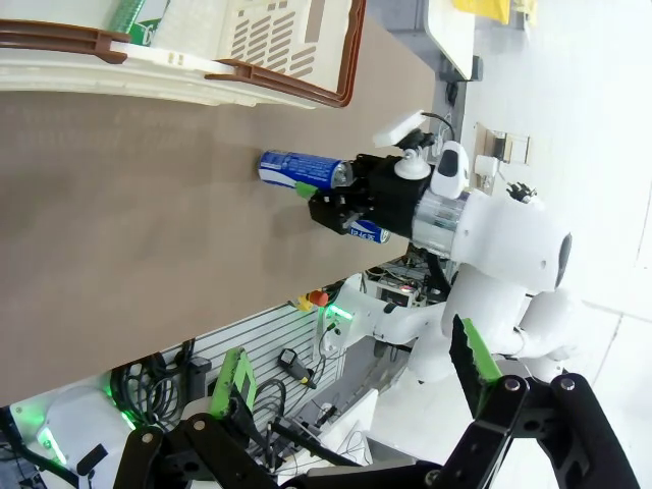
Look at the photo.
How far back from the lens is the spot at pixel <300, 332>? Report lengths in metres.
It's roughly 1.02 m from the lens.
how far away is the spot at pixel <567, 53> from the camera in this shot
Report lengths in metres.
Depth: 3.30 m.
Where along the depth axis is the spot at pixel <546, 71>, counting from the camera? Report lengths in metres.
Around 3.51 m.
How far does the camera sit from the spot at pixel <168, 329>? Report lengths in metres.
The spot at pixel <168, 329> sits about 0.48 m away.
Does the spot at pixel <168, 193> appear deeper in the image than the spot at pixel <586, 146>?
no
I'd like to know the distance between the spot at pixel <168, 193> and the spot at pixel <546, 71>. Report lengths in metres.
About 4.66 m apart.
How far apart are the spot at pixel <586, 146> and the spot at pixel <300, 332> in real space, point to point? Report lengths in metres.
Close to 4.23 m.
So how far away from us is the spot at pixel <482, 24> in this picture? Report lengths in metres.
It's roughly 3.77 m from the lens.
